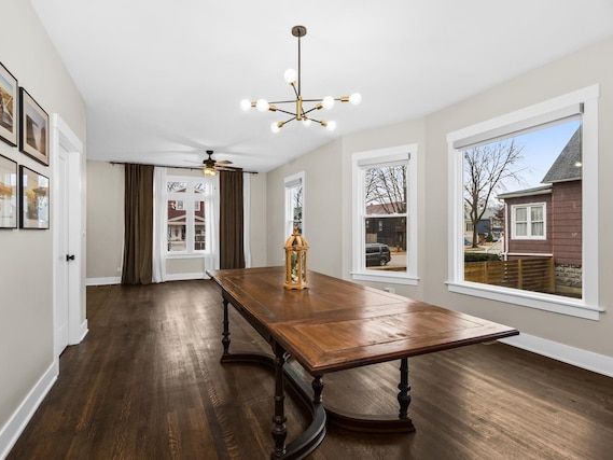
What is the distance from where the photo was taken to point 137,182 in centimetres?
686

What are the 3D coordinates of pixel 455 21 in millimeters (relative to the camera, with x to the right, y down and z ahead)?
(1007, -1418, 2310)

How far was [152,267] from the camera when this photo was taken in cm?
700

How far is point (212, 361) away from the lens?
2.94 m

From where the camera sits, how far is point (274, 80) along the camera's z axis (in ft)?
10.3

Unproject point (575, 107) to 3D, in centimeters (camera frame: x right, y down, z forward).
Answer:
(218, -100, 277)

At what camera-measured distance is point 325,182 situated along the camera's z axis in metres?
5.45

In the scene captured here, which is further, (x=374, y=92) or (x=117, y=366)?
(x=374, y=92)

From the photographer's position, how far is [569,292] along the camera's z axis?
9.73 ft

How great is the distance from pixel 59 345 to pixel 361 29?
11.5 feet

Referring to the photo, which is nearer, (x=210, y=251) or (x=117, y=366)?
(x=117, y=366)

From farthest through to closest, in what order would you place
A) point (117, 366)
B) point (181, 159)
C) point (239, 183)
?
1. point (239, 183)
2. point (181, 159)
3. point (117, 366)

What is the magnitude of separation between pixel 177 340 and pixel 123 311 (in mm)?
1692

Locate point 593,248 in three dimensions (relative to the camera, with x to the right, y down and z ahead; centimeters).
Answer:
(223, 14, 267)

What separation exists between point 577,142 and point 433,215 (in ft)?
5.02

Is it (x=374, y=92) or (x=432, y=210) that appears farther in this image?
(x=432, y=210)

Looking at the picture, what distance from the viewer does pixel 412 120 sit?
4.29m

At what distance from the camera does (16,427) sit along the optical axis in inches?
73.4

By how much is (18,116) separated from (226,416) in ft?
7.04

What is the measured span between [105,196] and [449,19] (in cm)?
676

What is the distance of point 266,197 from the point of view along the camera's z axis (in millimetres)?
8177

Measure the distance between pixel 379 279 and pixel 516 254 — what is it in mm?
1690

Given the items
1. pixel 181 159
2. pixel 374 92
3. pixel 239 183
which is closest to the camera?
pixel 374 92
